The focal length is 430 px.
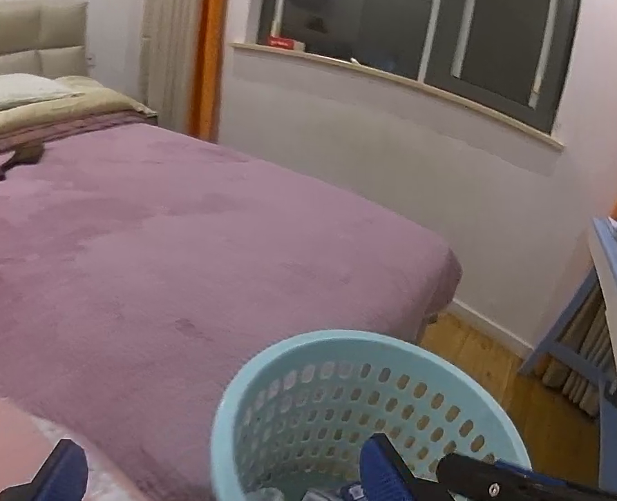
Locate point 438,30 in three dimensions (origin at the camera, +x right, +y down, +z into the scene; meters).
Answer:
(0.611, -0.995, 1.655)

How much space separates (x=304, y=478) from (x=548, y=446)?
1.334 metres

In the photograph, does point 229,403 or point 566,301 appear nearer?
point 229,403

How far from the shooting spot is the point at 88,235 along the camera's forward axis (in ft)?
2.531

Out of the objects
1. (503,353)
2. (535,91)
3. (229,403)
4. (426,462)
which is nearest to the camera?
(229,403)

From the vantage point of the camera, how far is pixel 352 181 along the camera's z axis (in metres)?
1.983

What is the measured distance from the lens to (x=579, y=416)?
1.485m

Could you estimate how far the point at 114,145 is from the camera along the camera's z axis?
1.351m

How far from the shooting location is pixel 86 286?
628 mm

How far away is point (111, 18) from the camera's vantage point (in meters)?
2.060

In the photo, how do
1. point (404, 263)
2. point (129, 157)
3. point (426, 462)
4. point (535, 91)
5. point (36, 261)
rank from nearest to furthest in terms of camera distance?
point (426, 462)
point (36, 261)
point (404, 263)
point (129, 157)
point (535, 91)

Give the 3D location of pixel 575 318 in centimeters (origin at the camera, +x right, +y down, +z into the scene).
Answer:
(109.0, 20.5, 145.3)

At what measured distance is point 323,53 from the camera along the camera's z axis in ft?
6.441

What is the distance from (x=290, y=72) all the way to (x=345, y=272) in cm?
145.6

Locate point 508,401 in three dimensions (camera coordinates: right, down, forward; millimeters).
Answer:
(814, 541, 1468)

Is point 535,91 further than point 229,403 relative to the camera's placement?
Yes

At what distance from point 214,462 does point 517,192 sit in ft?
5.559

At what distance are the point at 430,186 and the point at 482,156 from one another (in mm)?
275

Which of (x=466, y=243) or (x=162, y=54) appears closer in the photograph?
(x=466, y=243)

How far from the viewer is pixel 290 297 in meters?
0.732

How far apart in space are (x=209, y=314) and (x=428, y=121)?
1437 mm

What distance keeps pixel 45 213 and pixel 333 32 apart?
1632 millimetres

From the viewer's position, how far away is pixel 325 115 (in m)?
1.959
